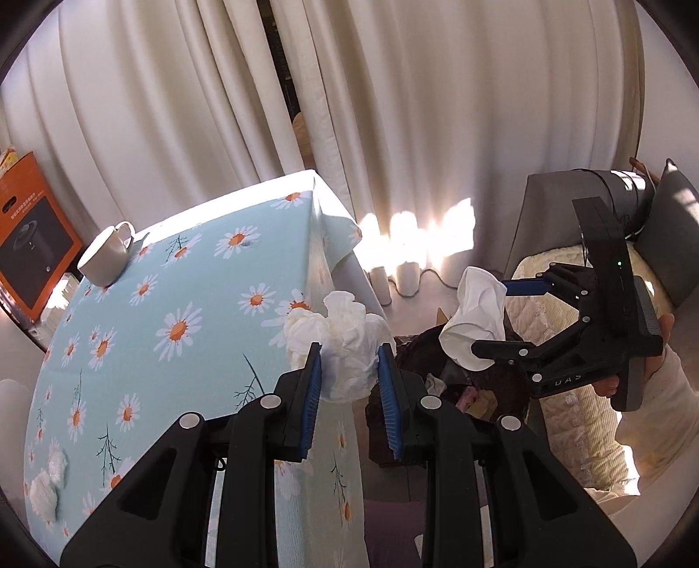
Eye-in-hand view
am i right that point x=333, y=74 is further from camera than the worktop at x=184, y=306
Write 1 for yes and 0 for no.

1

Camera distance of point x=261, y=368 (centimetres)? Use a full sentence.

Looking through the camera, point x=261, y=368 is about 18 centimetres away.

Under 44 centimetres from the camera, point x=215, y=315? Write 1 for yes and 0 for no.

1

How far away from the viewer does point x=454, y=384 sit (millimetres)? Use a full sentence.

The estimated depth of point x=454, y=384 from the camera is 510 millimetres.

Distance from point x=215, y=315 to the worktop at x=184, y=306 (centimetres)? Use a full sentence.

A string stretched from the worktop at x=184, y=306 to point x=215, y=315 would measure 5 centimetres.

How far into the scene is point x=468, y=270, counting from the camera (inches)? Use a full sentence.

The range from the camera to point x=468, y=270 is 10 inches.

